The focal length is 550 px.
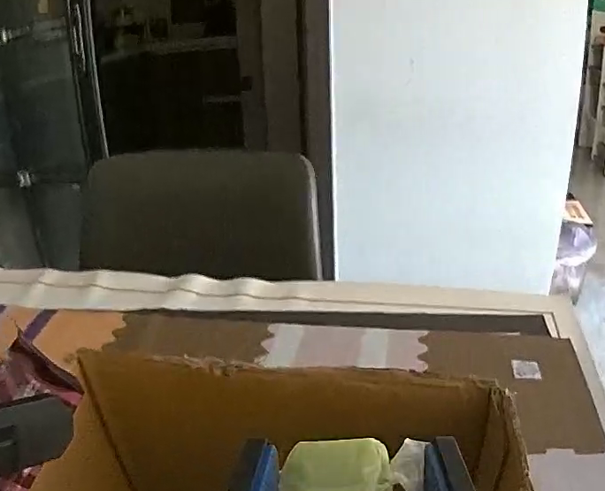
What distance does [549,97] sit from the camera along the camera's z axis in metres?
1.167

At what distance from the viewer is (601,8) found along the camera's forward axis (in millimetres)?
3212

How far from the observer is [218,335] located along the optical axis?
1.814 ft

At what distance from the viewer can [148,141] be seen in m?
3.588

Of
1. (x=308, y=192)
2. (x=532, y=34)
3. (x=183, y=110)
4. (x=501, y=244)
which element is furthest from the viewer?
(x=183, y=110)

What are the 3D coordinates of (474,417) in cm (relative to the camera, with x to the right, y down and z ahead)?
(8.5, 8.4, 25.1)

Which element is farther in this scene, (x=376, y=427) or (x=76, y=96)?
(x=76, y=96)

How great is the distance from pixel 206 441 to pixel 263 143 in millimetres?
1428

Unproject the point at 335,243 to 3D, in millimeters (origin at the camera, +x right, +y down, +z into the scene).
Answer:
(88, -5, 1447)

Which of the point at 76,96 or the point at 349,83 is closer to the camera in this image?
the point at 349,83

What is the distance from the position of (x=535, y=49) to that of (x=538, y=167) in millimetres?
296

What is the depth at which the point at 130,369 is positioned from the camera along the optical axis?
0.912 feet

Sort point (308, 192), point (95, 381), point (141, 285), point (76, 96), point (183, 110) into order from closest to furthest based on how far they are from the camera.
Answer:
point (95, 381)
point (141, 285)
point (308, 192)
point (76, 96)
point (183, 110)

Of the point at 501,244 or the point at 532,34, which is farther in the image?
the point at 501,244

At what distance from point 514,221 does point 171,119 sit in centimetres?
271.2

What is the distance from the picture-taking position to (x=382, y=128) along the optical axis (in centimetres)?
129.0

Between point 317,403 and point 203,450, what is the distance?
8.4cm

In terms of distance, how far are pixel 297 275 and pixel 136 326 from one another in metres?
0.238

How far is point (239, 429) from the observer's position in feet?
0.931

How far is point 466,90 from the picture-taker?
120.4 cm

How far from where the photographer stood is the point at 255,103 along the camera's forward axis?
5.318 feet

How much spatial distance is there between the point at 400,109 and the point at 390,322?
82.2 cm

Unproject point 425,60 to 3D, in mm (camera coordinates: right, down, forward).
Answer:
(277, -435, 1196)
